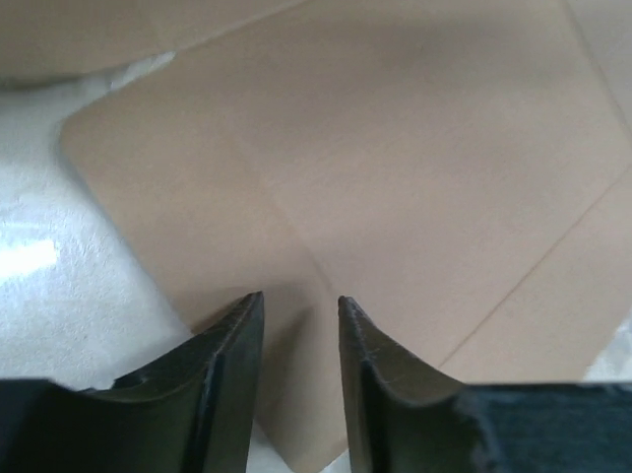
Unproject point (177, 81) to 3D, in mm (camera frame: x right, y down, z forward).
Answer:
(-56, -62, 159)

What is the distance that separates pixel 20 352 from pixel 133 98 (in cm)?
9.8

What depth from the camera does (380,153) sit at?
0.628ft

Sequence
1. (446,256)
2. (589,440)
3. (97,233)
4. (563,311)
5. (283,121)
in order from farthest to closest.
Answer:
(563,311) > (446,256) > (283,121) > (97,233) > (589,440)

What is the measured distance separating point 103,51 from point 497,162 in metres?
0.197

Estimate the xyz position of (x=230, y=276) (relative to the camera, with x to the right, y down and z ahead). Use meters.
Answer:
(-0.034, 0.016, 0.156)

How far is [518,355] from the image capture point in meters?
0.209

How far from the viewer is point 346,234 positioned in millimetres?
178

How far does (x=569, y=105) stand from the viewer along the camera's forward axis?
0.250 meters

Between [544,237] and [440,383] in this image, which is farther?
[544,237]

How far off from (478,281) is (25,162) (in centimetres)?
20.3

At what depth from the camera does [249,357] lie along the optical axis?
0.112 m

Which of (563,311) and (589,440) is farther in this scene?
(563,311)

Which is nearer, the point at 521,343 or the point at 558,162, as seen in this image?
the point at 521,343

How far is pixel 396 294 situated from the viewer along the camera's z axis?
0.184 meters

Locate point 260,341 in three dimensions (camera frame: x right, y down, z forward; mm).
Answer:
(-19, 36, 135)

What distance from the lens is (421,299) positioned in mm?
189

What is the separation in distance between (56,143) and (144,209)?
1.47 inches

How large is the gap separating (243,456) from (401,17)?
0.694ft

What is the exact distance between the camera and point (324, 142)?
181mm

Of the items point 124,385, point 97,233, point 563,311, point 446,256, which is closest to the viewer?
point 124,385

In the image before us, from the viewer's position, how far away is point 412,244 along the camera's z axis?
7.53 inches

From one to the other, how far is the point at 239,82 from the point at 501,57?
0.161 metres
